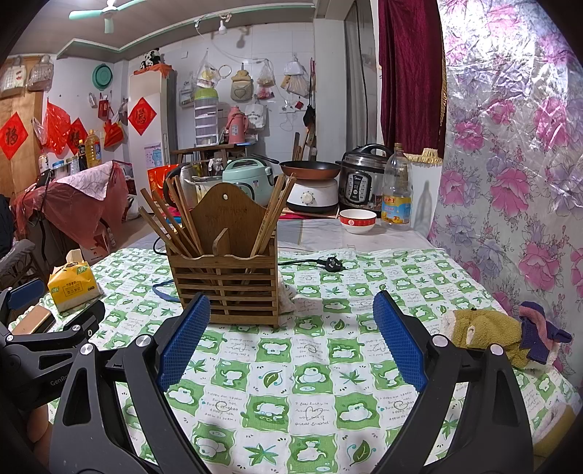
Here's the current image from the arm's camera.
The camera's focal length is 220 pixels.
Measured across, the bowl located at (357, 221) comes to 0.110 m.
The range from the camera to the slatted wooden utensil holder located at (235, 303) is 0.291 m.
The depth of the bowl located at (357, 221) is 0.658 m.
